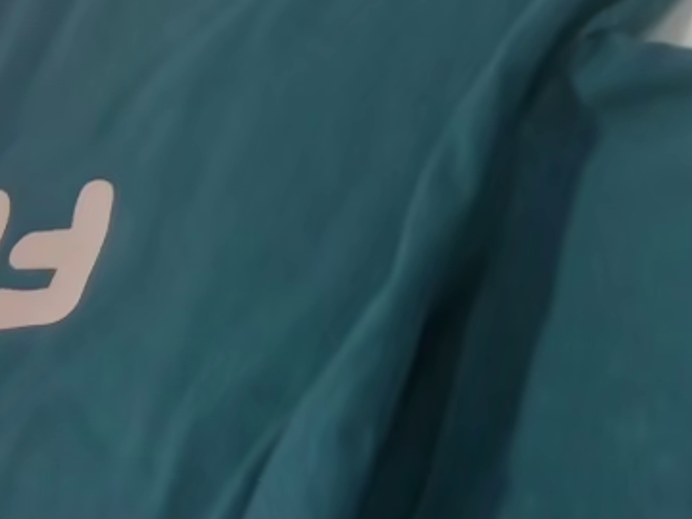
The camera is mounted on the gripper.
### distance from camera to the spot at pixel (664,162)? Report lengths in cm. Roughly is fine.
27

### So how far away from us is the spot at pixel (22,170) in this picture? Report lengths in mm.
362

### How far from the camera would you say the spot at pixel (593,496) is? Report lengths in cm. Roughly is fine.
23

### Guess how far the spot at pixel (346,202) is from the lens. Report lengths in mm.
304

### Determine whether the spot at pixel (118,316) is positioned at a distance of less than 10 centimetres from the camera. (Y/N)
N.

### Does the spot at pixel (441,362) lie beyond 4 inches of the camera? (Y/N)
Y.

